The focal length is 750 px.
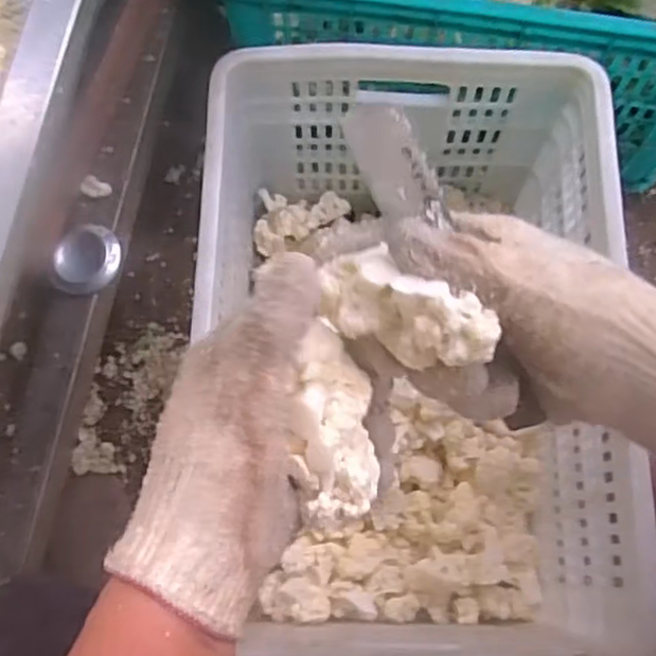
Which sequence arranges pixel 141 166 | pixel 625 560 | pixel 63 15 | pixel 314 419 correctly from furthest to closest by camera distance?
pixel 141 166 → pixel 625 560 → pixel 63 15 → pixel 314 419

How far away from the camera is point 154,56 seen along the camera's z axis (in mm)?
712

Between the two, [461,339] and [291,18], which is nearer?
[461,339]

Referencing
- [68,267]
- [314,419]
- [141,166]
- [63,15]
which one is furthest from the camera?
[141,166]

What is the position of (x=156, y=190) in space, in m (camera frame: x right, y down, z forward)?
(-0.207, -0.166, 0.909)

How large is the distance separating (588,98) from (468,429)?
0.329 meters

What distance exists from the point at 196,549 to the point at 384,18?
580mm

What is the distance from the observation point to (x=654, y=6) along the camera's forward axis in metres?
0.813

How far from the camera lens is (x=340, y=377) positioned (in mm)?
335

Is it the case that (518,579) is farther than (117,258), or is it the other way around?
(518,579)

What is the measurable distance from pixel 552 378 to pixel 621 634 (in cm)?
35.0

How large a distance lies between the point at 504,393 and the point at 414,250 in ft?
0.267

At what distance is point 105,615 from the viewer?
28.8 cm

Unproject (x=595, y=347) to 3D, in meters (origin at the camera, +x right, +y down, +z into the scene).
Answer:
(0.106, 0.008, 0.301)

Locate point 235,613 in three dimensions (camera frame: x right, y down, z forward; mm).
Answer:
(-37, 115, 302)

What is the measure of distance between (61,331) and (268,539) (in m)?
0.392

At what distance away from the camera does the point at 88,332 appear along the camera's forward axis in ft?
2.097

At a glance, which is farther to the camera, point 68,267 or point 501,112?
point 501,112

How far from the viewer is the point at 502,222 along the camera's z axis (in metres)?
0.329

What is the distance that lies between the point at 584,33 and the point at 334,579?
0.559m

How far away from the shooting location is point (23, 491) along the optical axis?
59.5 cm

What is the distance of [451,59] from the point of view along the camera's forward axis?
2.217 feet

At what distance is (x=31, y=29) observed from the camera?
1.555 feet
